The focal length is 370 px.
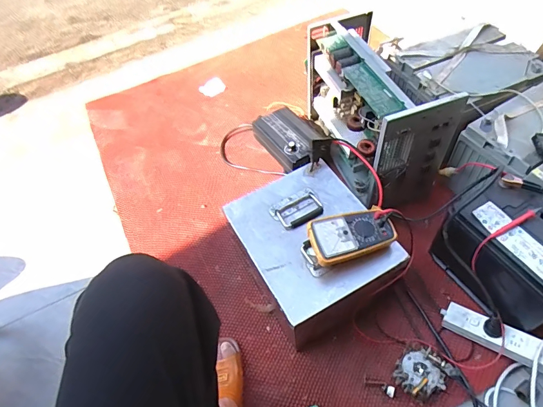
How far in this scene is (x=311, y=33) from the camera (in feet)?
3.077

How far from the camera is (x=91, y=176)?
1527mm

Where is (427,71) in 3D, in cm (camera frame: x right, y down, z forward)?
(38.7, -32.7, 92.3)

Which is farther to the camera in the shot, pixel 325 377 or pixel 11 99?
pixel 11 99

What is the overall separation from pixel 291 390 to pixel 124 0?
1.784m

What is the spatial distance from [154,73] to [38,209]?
72.2cm

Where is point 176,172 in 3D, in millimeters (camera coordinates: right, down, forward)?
(-277, -91, 1085)

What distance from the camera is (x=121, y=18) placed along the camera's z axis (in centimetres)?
168.1

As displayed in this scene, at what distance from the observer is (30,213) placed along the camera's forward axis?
58.29 inches

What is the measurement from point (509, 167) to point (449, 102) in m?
0.212

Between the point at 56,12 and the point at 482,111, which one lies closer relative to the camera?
the point at 482,111

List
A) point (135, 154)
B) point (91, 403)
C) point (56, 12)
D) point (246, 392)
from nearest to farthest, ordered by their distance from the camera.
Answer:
point (91, 403), point (246, 392), point (135, 154), point (56, 12)

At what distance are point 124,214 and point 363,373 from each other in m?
0.735

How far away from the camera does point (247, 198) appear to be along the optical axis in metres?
0.822

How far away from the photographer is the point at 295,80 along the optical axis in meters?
1.287

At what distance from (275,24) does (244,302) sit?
1.329 m

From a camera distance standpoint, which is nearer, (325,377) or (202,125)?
(325,377)

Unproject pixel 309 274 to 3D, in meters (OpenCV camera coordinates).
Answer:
(0.073, 0.135, 0.706)

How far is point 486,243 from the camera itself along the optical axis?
0.694 metres

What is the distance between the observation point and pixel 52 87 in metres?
1.457

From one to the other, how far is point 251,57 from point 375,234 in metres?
0.955

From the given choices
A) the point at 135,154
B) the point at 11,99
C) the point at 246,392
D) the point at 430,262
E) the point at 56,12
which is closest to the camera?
the point at 246,392

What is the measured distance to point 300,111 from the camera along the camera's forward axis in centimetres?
120.0
